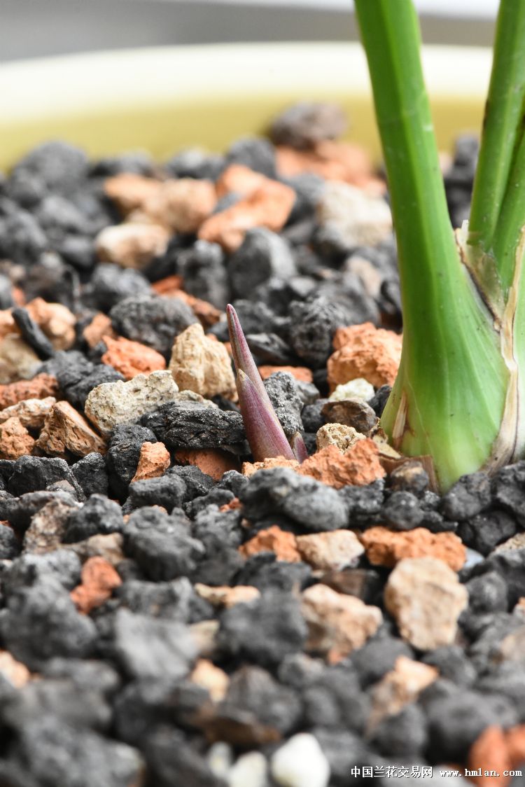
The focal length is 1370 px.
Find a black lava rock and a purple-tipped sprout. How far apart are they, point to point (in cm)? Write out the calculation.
Black lava rock: at (293, 500), depth ≈ 17.1 cm
Purple-tipped sprout: at (259, 403), depth ≈ 18.6 cm
Difference across the image ≈ 1.3 cm
Depth difference = 18.6 - 17.1 = 1.5 cm
Distance = √(difference across the image² + depth difference²) = √(1.3² + 1.5²) = 2.0 cm
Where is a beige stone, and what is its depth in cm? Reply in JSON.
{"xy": [128, 400], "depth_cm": 20.2}
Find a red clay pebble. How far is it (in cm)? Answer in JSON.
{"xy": [411, 546], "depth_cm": 17.1}
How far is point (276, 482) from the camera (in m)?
0.172
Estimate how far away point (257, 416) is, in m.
0.186
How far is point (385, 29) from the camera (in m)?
0.159
